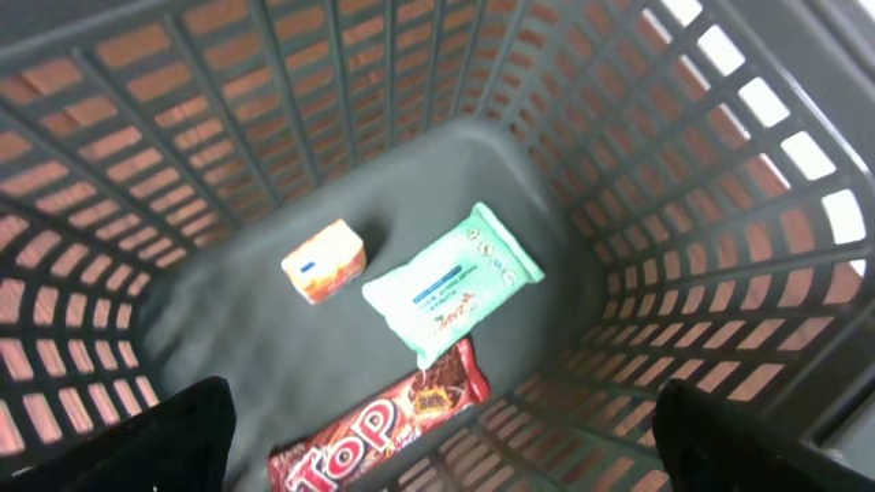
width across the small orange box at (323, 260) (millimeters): 56
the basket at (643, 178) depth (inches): 12.2
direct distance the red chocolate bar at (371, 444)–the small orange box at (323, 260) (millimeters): 142
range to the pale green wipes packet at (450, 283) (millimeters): 361
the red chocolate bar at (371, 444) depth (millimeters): 329
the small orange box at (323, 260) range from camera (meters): 0.308
